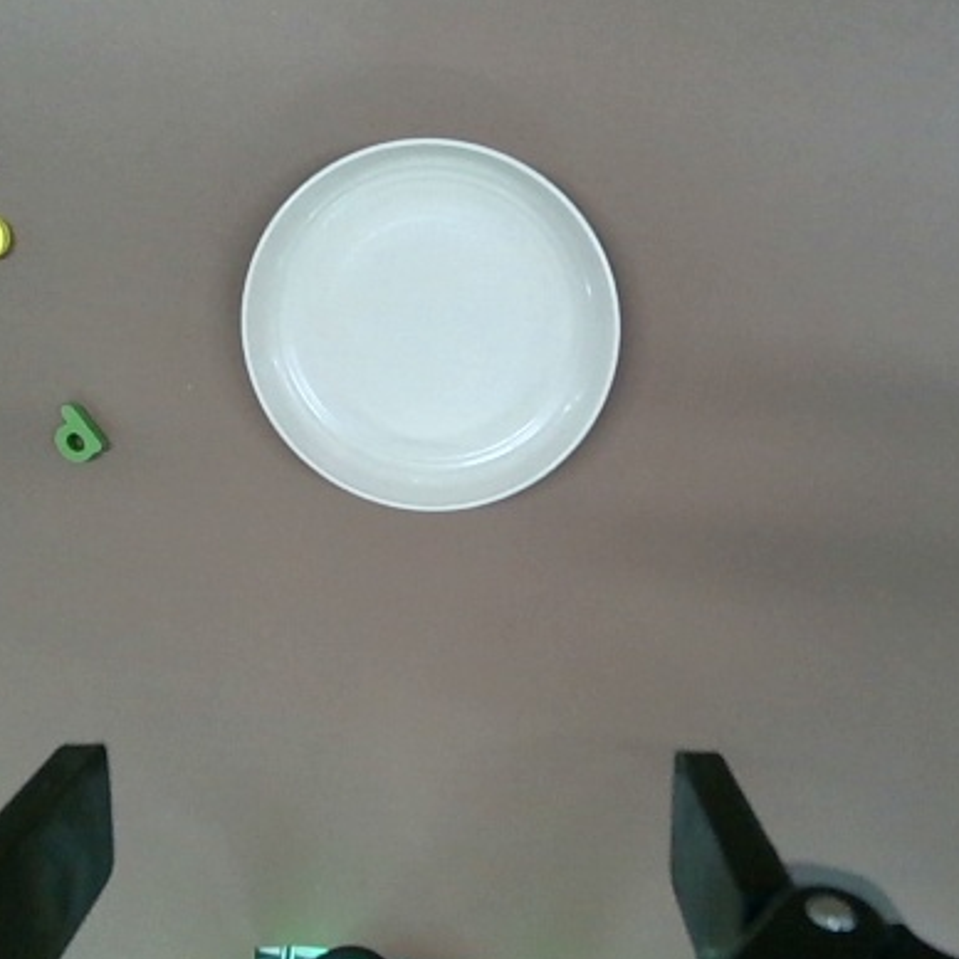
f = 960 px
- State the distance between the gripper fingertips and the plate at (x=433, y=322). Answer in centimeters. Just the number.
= 37.4
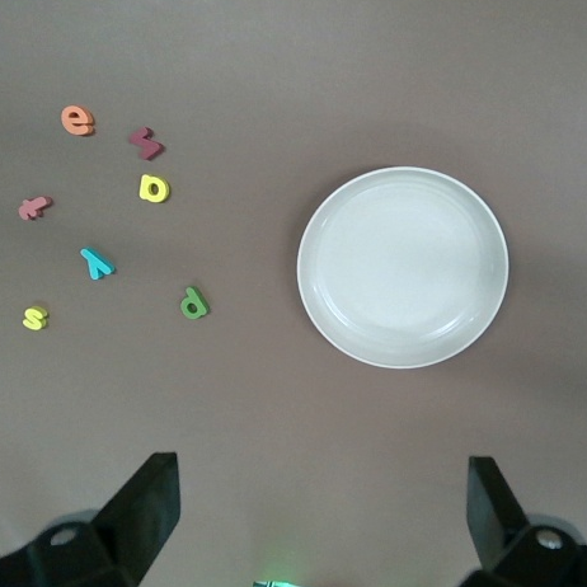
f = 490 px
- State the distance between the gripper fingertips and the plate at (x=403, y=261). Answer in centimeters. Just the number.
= 33.2
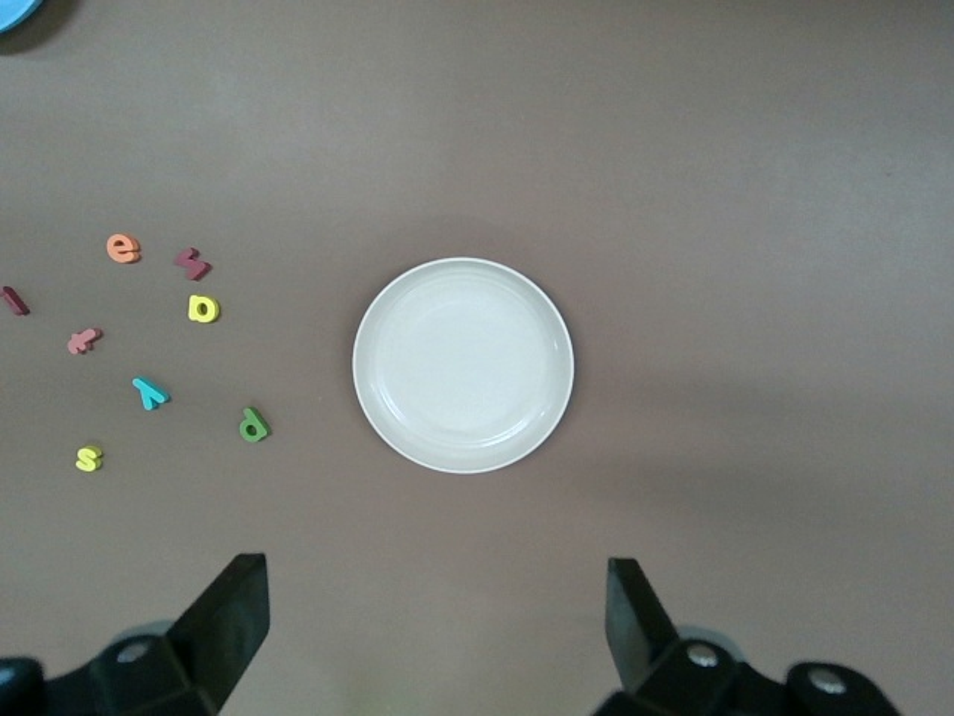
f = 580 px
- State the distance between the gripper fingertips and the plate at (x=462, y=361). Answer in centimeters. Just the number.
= 37.8
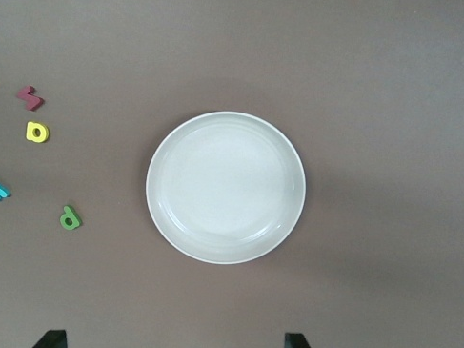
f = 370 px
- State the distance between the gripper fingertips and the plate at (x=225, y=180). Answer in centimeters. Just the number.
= 32.8
